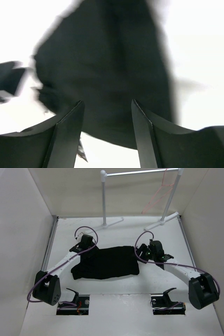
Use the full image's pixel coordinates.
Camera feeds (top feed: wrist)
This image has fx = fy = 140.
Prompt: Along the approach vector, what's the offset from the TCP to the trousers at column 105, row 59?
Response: 0.08 m

